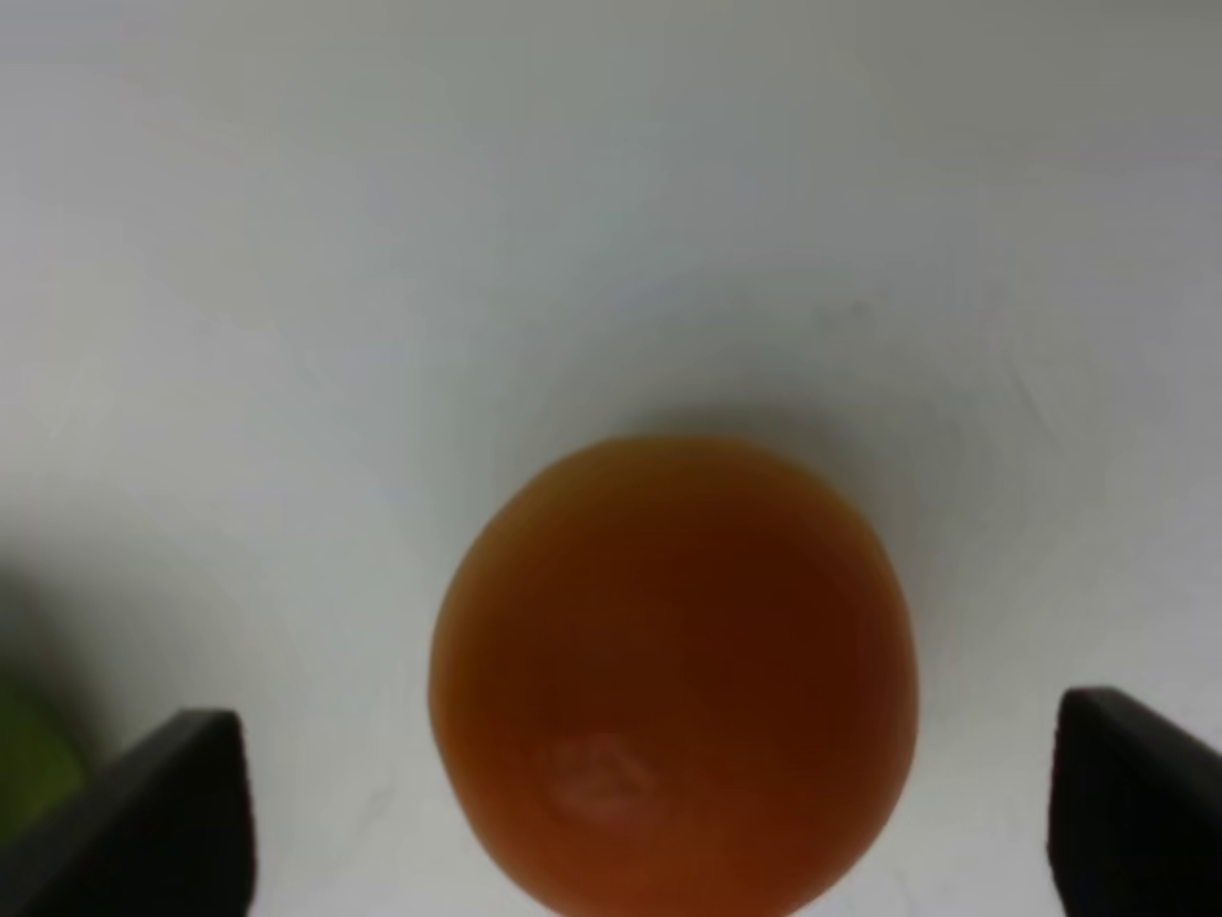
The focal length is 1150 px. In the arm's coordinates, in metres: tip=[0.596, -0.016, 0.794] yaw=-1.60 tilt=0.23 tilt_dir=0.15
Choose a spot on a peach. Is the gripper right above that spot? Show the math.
Peach: pixel (673, 669)
Going straight down, the gripper lands at: (655, 689)
Gap right in the image ≈ 0.003 m
Gap up in the image ≈ 0.002 m
Image right, in the arm's axes = (cos(yaw), sin(yaw)) = (cos(-1.60), sin(-1.60)) = (-0.029, -1.000)
Image up, in the arm's axes = (-sin(yaw), cos(yaw)) = (1.000, -0.029)
Move = gap right × image right + gap up × image up = 0.003 × (-0.029, -1.000) + 0.002 × (1.000, -0.029) = (0.002, -0.003) m
Goal = tip + move = (0.596, -0.016) + (0.002, -0.003) = (0.598, -0.019) m
Length of the move = √(0.002² + (-0.003)²) = 0.004 m
Lined up (within 0.02 m)? 0.004 < 0.02, so yes
